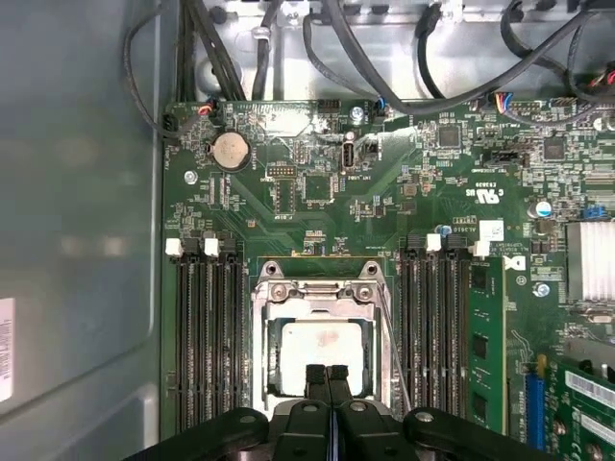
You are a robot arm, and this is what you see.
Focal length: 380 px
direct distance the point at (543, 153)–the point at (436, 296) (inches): 3.9
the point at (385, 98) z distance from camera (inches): 7.4
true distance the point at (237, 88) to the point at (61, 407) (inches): 7.2
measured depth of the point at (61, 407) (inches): 5.3
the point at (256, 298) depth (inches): 8.3
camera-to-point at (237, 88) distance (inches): 9.0
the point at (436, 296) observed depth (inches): 8.1
